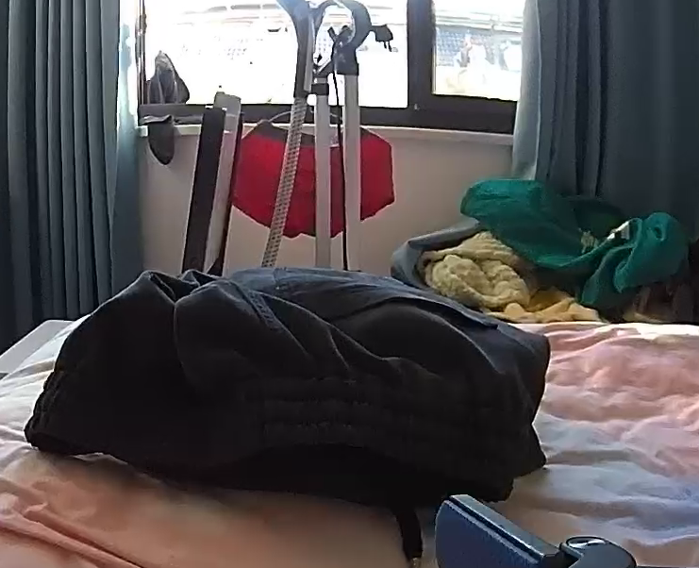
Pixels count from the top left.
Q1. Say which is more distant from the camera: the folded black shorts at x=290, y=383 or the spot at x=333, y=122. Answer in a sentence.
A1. Between the folded black shorts at x=290, y=383 and the spot at x=333, y=122, the object deeper in the scene is the spot at x=333, y=122.

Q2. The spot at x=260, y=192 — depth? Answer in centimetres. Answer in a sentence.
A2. The spot at x=260, y=192 has a depth from the camera of 150.2 centimetres.

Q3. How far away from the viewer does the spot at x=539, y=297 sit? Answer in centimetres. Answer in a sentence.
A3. From the lens, the spot at x=539, y=297 is about 163.3 centimetres away.

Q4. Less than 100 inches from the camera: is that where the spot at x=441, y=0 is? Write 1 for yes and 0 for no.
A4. 1

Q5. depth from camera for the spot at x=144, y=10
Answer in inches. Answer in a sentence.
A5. Along the camera's viewing axis, the spot at x=144, y=10 is 77.3 inches out.

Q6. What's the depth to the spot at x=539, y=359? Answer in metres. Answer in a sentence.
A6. The camera is separated from the spot at x=539, y=359 by 0.505 metres.

